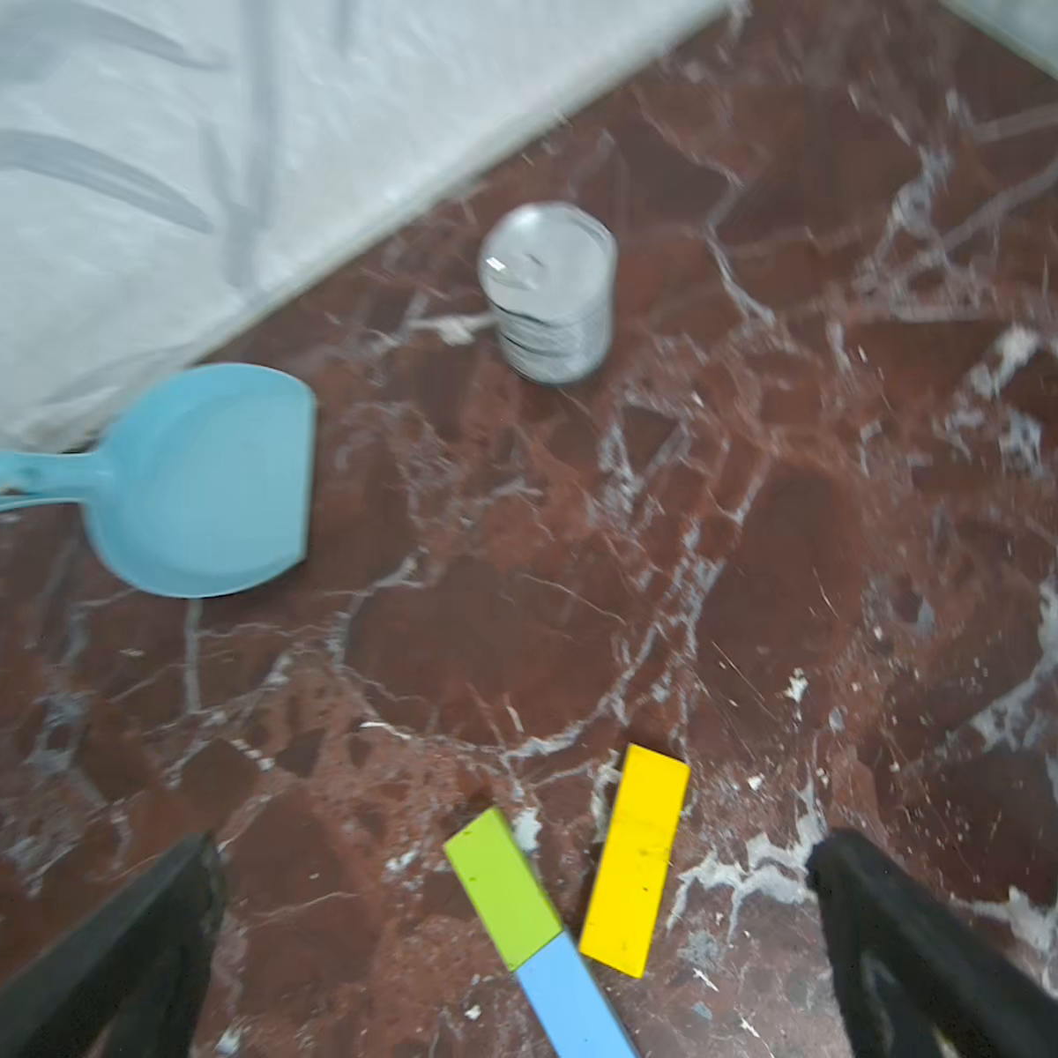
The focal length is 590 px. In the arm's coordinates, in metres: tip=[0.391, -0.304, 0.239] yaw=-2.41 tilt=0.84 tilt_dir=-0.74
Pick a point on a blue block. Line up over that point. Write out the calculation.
Blue block: pixel (565, 1004)
Going straight down, the gripper lands at: (568, 797)
Gap right in the image: about -0.003 m
Gap up in the image: about -0.080 m
Image right, in the arm's axes = (cos(yaw), sin(yaw)) = (cos(-2.41), sin(-2.41)) = (-0.744, -0.668)
Image up, in the arm's axes = (-sin(yaw), cos(yaw)) = (0.668, -0.744)
Move = gap right * image right + gap up * image up = -0.003 * (-0.744, -0.668) + (-0.080) * (0.668, -0.744) = (-0.051, 0.062) m
Goal = tip + move = (0.391, -0.304) + (-0.051, 0.062) = (0.340, -0.242) m
Distance to move = sqrt((-0.051)^2 + 0.062^2) = 0.080 m
Lined up to begin with (within 0.02 m)? 0.080 >= 0.02, so no
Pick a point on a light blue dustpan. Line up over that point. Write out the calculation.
Light blue dustpan: pixel (189, 490)
Going straight down, the gripper lands at: (568, 797)
Gap right in the image: about -0.241 m
Gap up in the image: about 0.172 m
Image right, in the arm's axes = (cos(yaw), sin(yaw)) = (cos(-2.41), sin(-2.41)) = (-0.744, -0.668)
Image up, in the arm's axes = (-sin(yaw), cos(yaw)) = (0.668, -0.744)
Move = gap right * image right + gap up * image up = -0.241 * (-0.744, -0.668) + 0.172 * (0.668, -0.744) = (0.294, 0.033) m
Goal = tip + move = (0.391, -0.304) + (0.294, 0.033) = (0.685, -0.271) m
Distance to move = sqrt(0.294^2 + 0.033^2) = 0.296 m
Lined up to begin with (within 0.02 m)? 0.296 >= 0.02, so no
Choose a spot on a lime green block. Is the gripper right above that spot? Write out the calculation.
Lime green block: pixel (518, 916)
Going straight down, the gripper lands at: (568, 797)
Gap right in the image: about -0.024 m
Gap up in the image: about -0.048 m
Image right, in the arm's axes = (cos(yaw), sin(yaw)) = (cos(-2.41), sin(-2.41)) = (-0.744, -0.668)
Image up, in the arm's axes = (-sin(yaw), cos(yaw)) = (0.668, -0.744)
Move = gap right * image right + gap up * image up = -0.024 * (-0.744, -0.668) + (-0.048) * (0.668, -0.744) = (-0.014, 0.052) m
Goal = tip + move = (0.391, -0.304) + (-0.014, 0.052) = (0.377, -0.252) m
Distance to move = sqrt((-0.014)^2 + 0.052^2) = 0.054 m
Lined up (within 0.02 m)? 0.054 >= 0.02, so no
